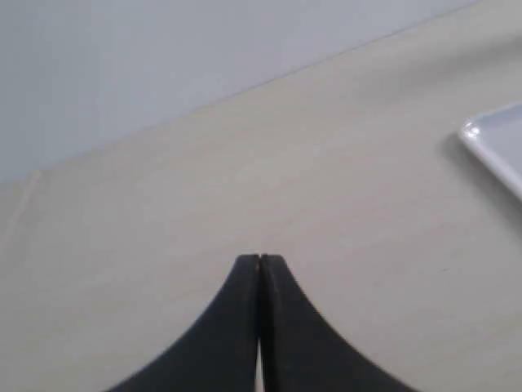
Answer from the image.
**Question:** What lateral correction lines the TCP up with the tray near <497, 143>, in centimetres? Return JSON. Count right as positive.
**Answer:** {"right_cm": 20.8}

